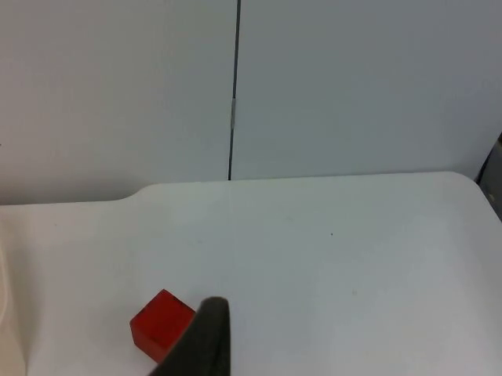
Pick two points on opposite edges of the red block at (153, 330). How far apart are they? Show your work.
Real size ≈ 6.4 cm
Edge pixels: (140, 349), (177, 299)
Size in the image = √((177 − 140)² + (349 − 299)²) = 62 px
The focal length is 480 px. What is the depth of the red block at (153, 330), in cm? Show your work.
Depth = focal length × real size ÷ size in the image = 480 × 6.4 ÷ 62 = 49.5 cm
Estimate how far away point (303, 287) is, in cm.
58.1
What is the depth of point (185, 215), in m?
0.651
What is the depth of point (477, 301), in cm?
58.5
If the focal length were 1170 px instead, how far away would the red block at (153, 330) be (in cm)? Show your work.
Depth = focal length × real size ÷ size in the image = 1170 × 6.4 ÷ 62 = 120.8 cm
